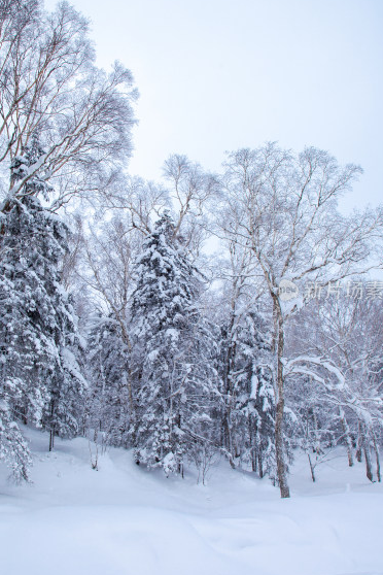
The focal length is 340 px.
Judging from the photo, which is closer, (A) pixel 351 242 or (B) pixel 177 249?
(A) pixel 351 242

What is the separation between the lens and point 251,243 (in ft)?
36.5

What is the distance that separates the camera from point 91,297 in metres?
21.3

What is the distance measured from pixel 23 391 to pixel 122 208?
951 centimetres

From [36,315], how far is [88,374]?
9005 mm

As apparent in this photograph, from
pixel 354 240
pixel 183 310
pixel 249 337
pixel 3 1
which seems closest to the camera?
pixel 3 1

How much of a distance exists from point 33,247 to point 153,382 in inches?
279

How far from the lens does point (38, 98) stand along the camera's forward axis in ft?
30.5

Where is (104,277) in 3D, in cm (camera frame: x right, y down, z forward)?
(-439, -46, 1669)

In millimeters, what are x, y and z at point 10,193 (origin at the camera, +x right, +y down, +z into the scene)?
(-4934, -2556, 8895)

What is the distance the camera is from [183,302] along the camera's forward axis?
14.2 m

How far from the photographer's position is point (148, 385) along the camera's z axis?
1383 cm

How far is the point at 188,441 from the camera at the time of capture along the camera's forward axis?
1369 centimetres

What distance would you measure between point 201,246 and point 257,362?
6531 millimetres

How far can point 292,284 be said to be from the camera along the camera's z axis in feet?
34.2

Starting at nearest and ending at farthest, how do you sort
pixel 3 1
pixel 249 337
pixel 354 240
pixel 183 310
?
pixel 3 1 < pixel 354 240 < pixel 183 310 < pixel 249 337

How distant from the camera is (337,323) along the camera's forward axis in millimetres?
17658

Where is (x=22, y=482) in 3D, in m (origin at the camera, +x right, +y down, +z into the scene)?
(-5.88, 6.79, 11.27)

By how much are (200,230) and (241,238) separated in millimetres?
5245

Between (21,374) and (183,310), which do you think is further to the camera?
(183,310)

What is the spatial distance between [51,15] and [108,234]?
9045 mm

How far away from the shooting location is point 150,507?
17.8 ft

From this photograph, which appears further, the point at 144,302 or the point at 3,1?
the point at 144,302
